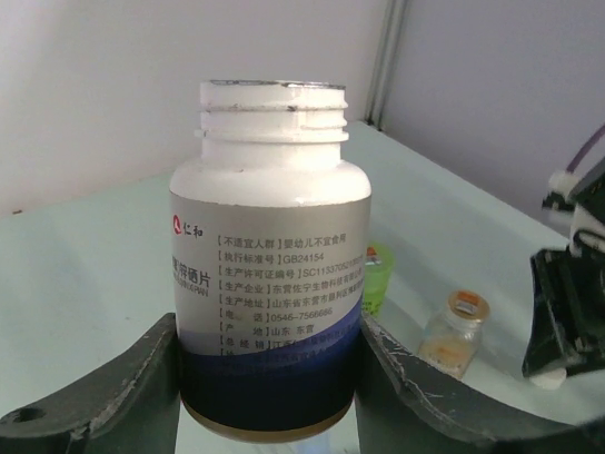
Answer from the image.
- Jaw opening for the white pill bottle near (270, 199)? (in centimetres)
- Around 4.6 centimetres across.
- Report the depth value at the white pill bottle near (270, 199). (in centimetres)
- 10.0 centimetres or so.
